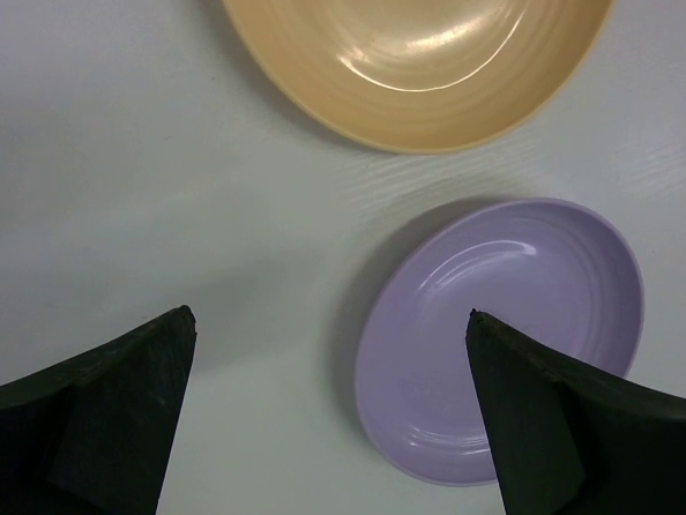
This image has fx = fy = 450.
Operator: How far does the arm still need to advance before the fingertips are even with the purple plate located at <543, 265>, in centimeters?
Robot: 10.1 cm.
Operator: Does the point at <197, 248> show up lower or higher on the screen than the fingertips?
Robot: Higher.
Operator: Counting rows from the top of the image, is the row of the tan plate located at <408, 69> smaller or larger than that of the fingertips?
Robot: Smaller.
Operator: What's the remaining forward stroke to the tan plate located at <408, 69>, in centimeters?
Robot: 13.8 cm.
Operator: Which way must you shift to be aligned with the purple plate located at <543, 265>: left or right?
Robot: Right.
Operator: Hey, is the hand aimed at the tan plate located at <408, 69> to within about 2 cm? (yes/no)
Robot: No.
